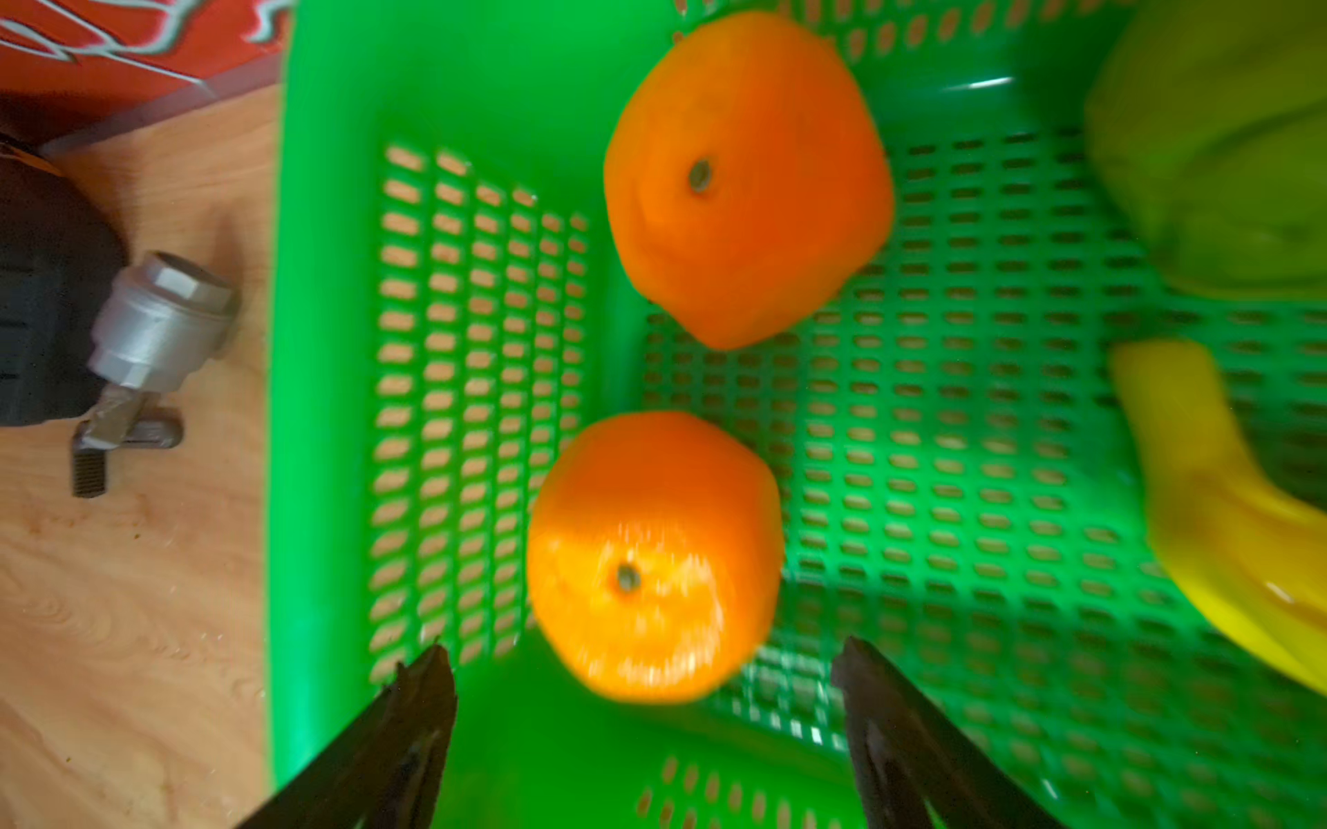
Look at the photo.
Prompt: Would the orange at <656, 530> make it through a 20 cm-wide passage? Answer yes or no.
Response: yes

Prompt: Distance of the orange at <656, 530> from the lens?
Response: 11.0 cm

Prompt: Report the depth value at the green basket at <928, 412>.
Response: 13.3 cm

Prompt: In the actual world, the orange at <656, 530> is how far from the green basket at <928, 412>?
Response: 8.6 cm

